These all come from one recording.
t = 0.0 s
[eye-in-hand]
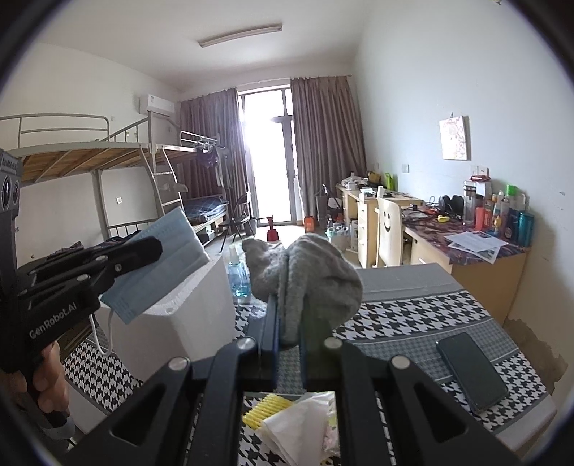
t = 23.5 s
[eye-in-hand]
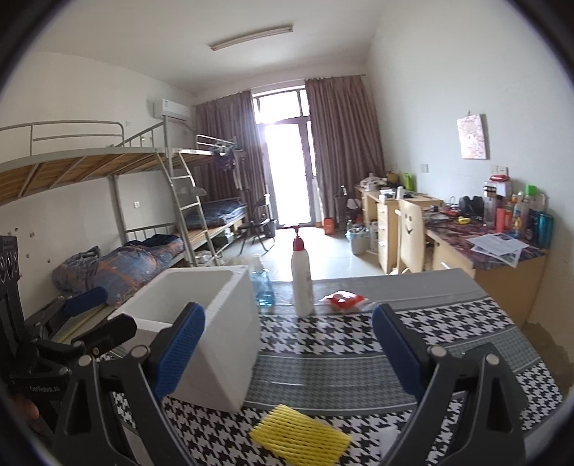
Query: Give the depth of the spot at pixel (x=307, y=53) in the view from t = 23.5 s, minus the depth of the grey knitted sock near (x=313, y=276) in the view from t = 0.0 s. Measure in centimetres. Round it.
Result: 264
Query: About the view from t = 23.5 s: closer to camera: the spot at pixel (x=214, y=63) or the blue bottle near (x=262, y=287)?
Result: blue bottle near (x=262, y=287)
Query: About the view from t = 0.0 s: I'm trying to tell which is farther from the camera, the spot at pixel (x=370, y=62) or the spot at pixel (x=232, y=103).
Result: spot at pixel (x=232, y=103)
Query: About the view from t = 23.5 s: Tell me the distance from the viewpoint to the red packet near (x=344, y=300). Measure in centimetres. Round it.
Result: 45
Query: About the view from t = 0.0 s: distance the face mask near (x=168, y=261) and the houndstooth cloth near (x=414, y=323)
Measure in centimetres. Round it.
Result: 42
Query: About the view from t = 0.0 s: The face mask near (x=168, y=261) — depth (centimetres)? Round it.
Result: 14
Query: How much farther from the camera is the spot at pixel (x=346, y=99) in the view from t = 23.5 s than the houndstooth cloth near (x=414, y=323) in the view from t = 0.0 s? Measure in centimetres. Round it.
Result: 289
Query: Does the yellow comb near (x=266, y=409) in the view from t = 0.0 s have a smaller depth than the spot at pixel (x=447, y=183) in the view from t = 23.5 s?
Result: Yes
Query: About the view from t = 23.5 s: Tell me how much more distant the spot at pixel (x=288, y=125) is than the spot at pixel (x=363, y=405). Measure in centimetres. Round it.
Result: 347
